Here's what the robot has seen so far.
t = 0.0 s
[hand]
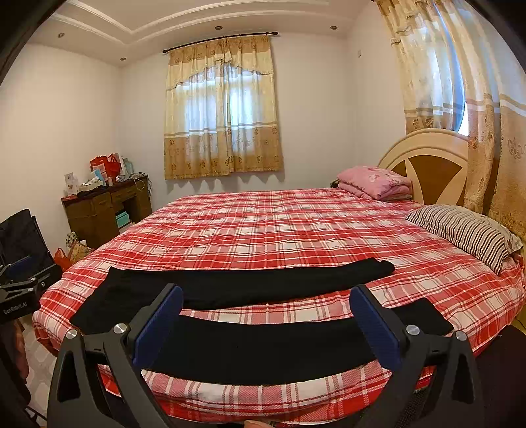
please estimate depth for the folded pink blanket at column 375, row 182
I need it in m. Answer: 1.16 m
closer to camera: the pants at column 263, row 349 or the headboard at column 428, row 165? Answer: The pants
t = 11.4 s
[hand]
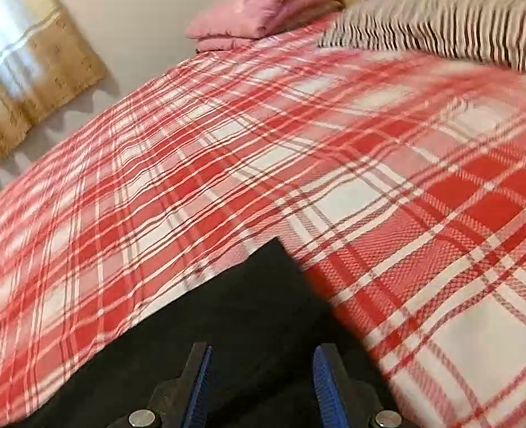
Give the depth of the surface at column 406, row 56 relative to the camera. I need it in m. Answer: 0.51 m
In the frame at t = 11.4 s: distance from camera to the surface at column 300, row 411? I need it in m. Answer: 0.14 m
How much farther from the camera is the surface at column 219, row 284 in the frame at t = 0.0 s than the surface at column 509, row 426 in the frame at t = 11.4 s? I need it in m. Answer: 0.37 m
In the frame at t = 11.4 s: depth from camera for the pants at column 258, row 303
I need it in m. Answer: 0.20 m
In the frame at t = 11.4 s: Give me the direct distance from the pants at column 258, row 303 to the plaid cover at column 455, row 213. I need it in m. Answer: 0.13 m
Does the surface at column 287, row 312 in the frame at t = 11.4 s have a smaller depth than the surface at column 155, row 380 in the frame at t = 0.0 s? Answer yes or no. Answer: Yes
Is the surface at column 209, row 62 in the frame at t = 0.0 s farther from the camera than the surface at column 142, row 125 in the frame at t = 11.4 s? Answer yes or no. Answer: Yes
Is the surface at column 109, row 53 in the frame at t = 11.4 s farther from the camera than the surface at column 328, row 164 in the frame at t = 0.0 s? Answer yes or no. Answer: No
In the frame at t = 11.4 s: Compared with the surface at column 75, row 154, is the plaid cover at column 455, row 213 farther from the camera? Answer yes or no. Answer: No
